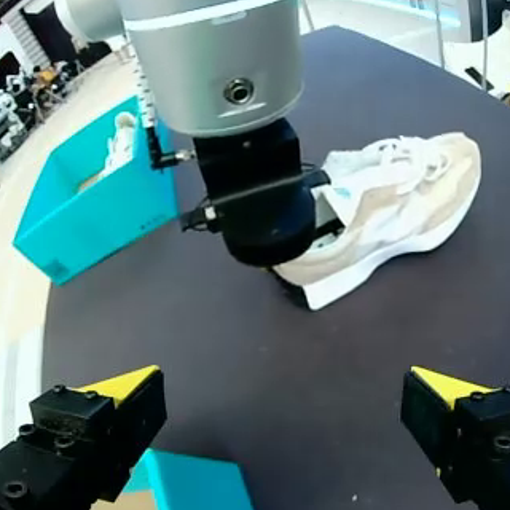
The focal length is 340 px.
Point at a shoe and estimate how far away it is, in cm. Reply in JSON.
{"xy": [400, 196], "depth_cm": 33.7}
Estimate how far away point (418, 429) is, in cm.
8.7
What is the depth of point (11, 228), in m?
2.845
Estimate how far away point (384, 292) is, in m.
0.370
